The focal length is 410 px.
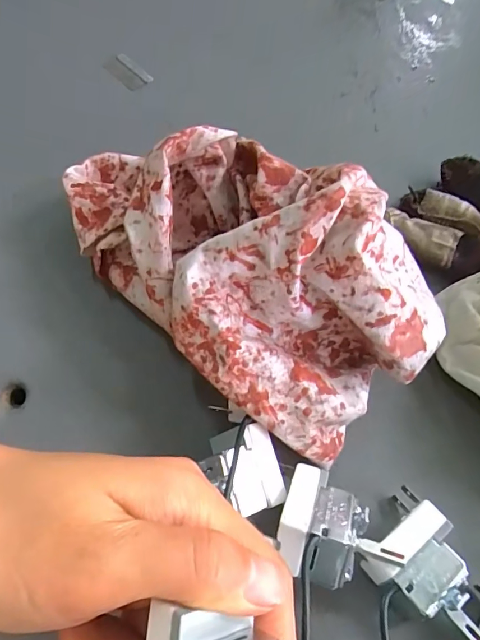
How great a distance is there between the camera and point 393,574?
0.165 metres

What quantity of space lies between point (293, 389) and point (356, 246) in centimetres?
6.8

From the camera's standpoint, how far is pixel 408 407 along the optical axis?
222mm

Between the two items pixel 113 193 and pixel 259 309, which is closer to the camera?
pixel 259 309

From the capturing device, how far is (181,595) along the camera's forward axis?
4.16 inches

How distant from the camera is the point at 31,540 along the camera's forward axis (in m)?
0.103

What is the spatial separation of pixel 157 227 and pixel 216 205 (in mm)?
37

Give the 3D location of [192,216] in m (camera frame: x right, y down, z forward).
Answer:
(-0.026, -0.057, 0.230)

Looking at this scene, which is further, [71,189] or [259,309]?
[71,189]

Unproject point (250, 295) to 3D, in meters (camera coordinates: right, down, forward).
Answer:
(0.005, -0.011, 0.189)

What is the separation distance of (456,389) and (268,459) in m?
0.117

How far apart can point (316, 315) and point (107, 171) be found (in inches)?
6.05

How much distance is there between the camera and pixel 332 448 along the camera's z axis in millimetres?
200

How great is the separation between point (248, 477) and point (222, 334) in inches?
2.42

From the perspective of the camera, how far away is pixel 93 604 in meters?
0.102

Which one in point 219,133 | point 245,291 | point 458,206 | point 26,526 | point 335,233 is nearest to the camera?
point 26,526

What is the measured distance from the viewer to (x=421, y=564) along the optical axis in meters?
0.166

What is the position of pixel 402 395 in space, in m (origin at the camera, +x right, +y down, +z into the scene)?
(0.087, 0.040, 0.222)

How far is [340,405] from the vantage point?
186mm

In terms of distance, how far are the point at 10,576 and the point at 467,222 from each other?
0.279 meters

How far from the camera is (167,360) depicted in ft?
0.743

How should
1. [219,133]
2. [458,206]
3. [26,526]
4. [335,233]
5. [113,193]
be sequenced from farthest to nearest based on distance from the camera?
[458,206]
[113,193]
[219,133]
[335,233]
[26,526]

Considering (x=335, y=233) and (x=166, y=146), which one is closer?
(x=335, y=233)
